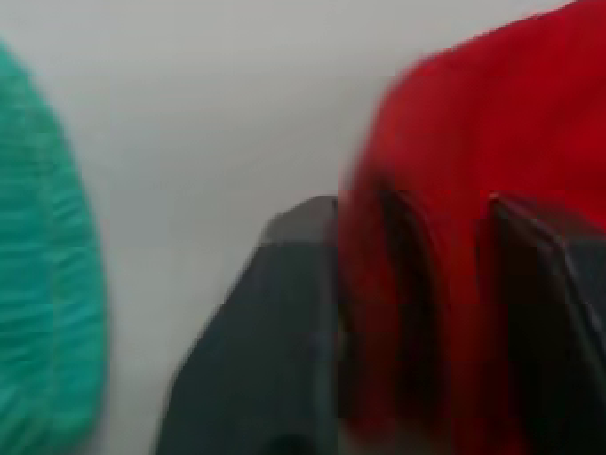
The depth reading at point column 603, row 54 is 4.6 inches.
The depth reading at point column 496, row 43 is 4.5 inches.
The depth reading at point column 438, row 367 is 3.2 inches.
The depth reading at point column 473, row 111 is 4.3 inches.
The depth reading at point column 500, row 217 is 3.1 inches.
